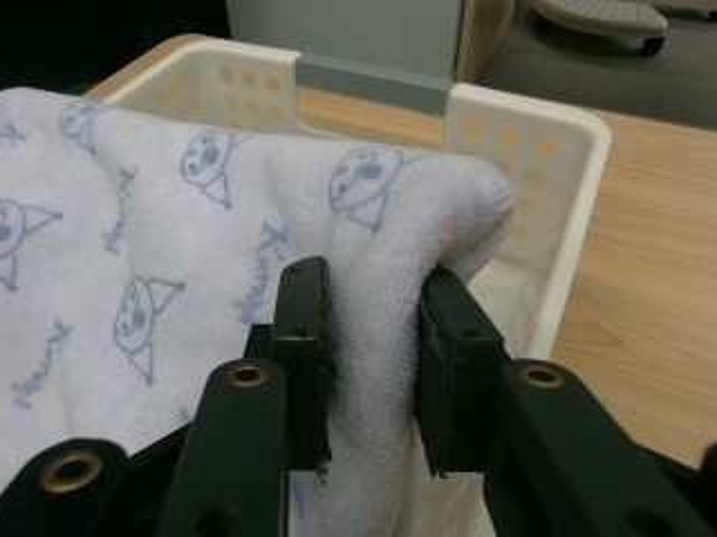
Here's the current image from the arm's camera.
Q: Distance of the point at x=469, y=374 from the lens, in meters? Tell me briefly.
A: Seen from the camera, the point at x=469, y=374 lies at a depth of 0.075 m.
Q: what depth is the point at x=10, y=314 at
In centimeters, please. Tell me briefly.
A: The point at x=10, y=314 lies at roughly 12.4 cm from the camera.
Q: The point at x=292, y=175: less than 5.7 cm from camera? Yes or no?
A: no
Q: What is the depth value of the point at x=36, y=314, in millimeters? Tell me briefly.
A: The point at x=36, y=314 sits 124 mm from the camera.
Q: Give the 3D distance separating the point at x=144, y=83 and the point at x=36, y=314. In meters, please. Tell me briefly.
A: The estimated distance from the point at x=36, y=314 to the point at x=144, y=83 is 0.147 m.
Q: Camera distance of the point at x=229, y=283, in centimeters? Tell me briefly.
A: In this image, the depth of the point at x=229, y=283 is roughly 10.9 cm.
